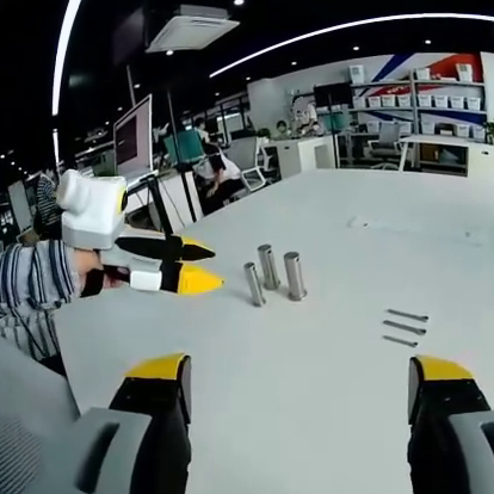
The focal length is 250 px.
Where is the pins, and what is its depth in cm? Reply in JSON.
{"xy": [267, 261], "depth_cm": 34.9}
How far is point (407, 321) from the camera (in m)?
0.264
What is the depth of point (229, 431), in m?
0.177
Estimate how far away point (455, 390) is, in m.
0.082
